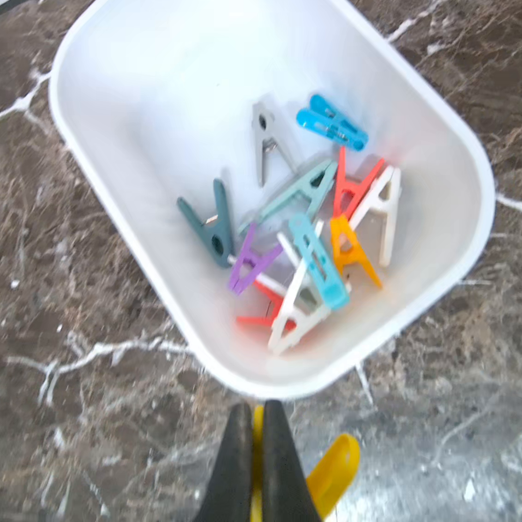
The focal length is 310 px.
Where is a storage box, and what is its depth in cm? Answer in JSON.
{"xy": [150, 39], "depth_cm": 22.3}
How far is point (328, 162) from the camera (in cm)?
20.7
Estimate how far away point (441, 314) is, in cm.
19.6
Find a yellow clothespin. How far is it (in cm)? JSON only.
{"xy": [335, 466], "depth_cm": 9.7}
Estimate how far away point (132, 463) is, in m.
0.224
